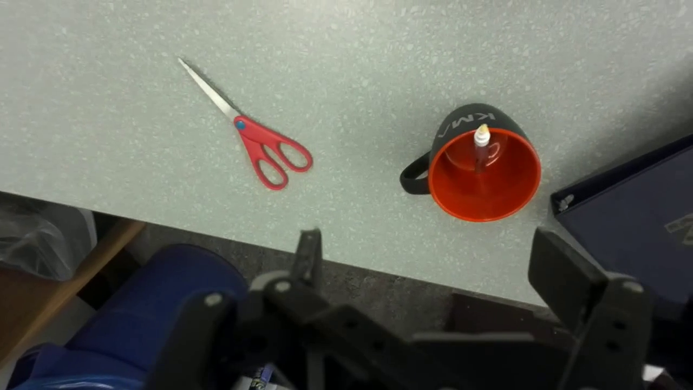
Depth to pixel (135, 119), please. Use inches.
18.2

Along the viewing direction, how far away is pixel (652, 285)? Use inches.
15.9

Estimate how far from the lens pixel (127, 40) is. Use inches.
16.3

How much distance separates the camera from pixel (658, 284)? Use inches.
15.8

